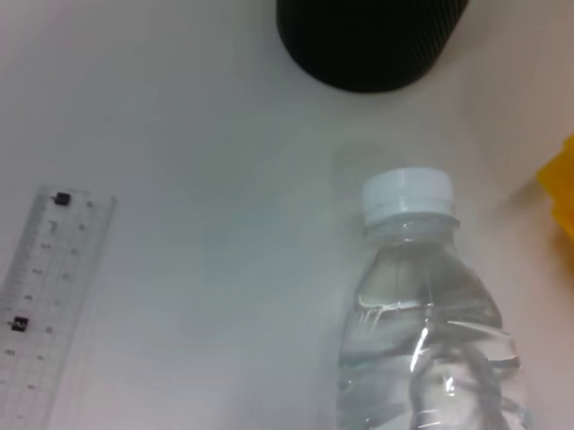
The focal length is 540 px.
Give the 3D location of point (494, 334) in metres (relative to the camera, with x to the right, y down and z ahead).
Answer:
(0.070, 0.041, 0.191)

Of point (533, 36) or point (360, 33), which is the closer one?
point (360, 33)

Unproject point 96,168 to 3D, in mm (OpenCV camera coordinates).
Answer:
(-80, -19, 221)

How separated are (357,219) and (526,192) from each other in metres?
0.08

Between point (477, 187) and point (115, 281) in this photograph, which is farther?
point (477, 187)

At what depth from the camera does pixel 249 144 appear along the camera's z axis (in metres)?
0.23

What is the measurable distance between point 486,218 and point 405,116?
0.186 feet

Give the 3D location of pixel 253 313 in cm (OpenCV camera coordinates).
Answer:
(-1.5, 3.7, 20.9)

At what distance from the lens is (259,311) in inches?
8.24

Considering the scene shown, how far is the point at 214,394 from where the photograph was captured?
0.651ft

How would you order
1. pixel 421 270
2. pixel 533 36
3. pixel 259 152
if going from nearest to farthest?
pixel 421 270 < pixel 259 152 < pixel 533 36

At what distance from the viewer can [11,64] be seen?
23.3cm

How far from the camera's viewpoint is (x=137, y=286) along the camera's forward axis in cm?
20.8

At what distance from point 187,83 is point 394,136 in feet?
0.30

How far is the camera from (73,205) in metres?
0.22

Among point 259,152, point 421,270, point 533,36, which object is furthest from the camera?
point 533,36

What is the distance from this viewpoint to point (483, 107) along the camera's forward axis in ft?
0.81

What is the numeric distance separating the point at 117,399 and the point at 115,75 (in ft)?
0.44

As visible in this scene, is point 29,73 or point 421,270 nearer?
point 421,270

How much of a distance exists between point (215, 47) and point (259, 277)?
0.350ft

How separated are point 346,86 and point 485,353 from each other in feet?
0.41

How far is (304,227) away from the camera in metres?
0.22

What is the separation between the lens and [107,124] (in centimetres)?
22.8
